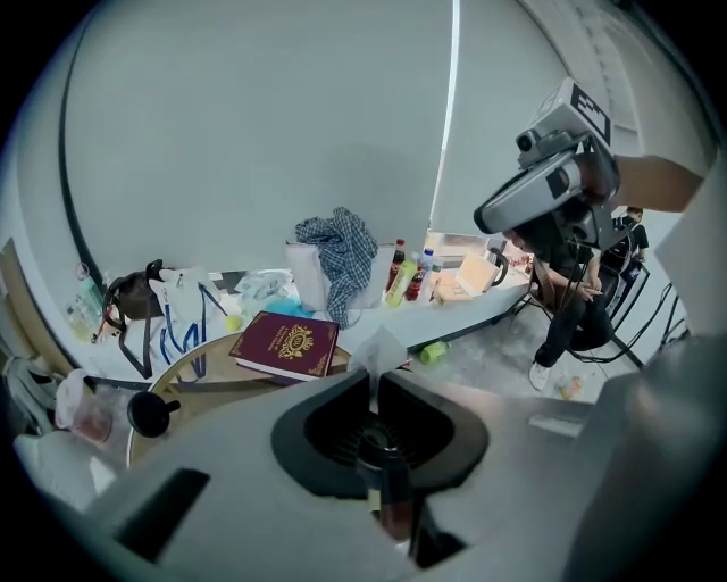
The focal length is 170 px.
Q1. Need depth of point <341, 280> from the camera. Measure in millimetres. Answer in a sentence.
A1. From the viewpoint of this photo, point <341, 280> is 492mm away.

Q2. Locate a checked cloth and estimate the distance from the camera (millimetres).
A2. <340, 256>, 509mm

Q3. Where in the image can you see the dark red book?
A3. <289, 346>

Q4. If I'm looking through this camera, how far away is point <295, 269> in millimetres? Answer in a sentence.
A4. From where the picture was taken, point <295, 269> is about 531mm away.

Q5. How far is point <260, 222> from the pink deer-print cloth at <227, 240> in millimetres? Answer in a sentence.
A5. No pink deer-print cloth in view, so I can't say.

